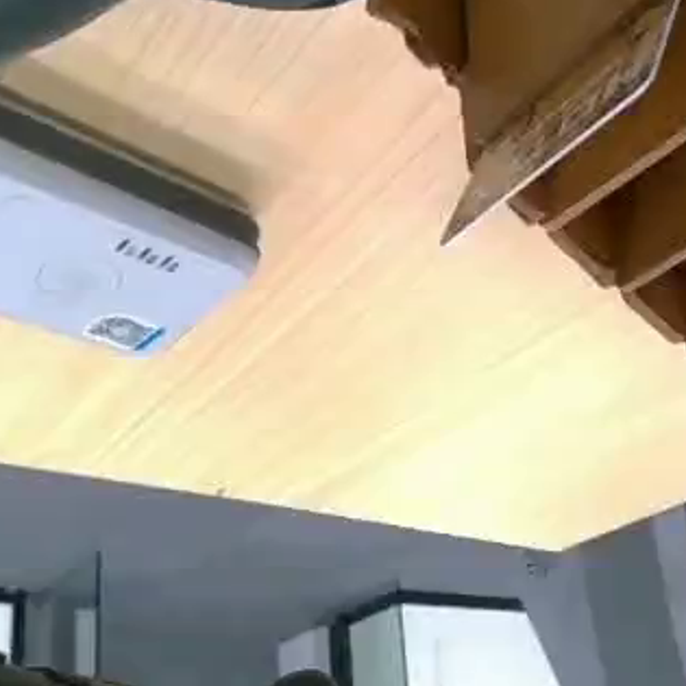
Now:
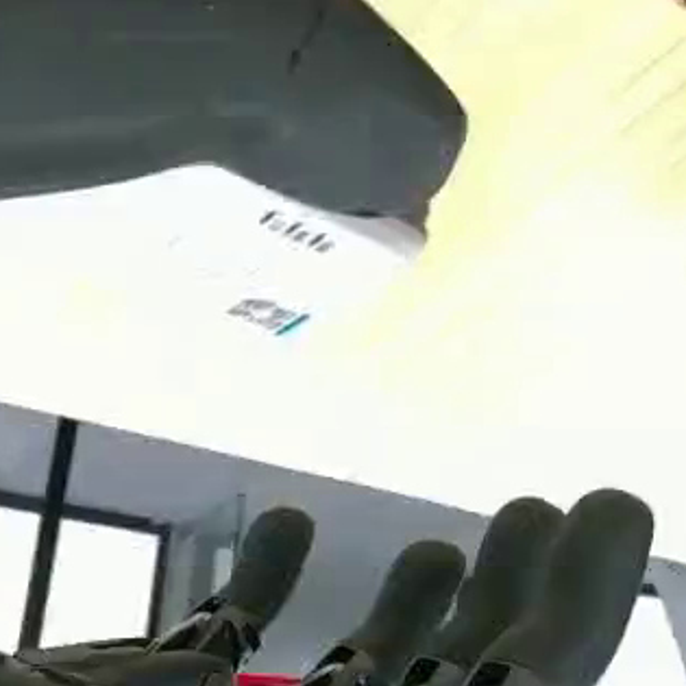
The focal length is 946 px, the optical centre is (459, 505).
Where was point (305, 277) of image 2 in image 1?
[158, 296]
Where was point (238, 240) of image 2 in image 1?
[96, 264]
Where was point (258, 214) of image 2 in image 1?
[113, 243]
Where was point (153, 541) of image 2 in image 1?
[7, 610]
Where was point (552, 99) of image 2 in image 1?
[349, 135]
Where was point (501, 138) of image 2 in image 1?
[313, 169]
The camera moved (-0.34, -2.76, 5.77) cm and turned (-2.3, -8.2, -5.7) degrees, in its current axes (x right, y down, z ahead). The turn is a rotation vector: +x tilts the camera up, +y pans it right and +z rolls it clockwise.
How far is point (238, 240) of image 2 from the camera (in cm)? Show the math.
Match in image 1: (96, 264)
Lens distortion: small
Corrected for the turn = (96, 264) rotated by (2.3, 8.2, 5.7) degrees = (267, 207)
Shift in y = 207 − 240 = -33 px
Pixels from centre = 207 − 505 = -298 px
Depth = (focal length × move down − pixels from centre × move ahead) ÷ shift = (946 × (-2.76) − (-298) × 5.77) ÷ (-33) = (-2610.96 − (-1719.46)) ÷ (-33) = -891.5 ÷ (-33) = 27.0 cm
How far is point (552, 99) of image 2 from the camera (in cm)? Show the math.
Match in image 1: (349, 135)
Lens distortion: small
Corrected for the turn = (349, 135) rotated by (2.3, 8.2, 5.7) degrees = (524, 89)
Shift in x = 524 − 552 = -28 px
Pixels from centre = 524 − 459 = 65 px
Depth = (focal length × move right − pixels from centre × move ahead) ÷ shift = (946 × (-0.34) − 65 × 5.77) ÷ (-28) = (-321.64 − 375.05) ÷ (-28) = -696.69 ÷ (-28) = 24.9 cm
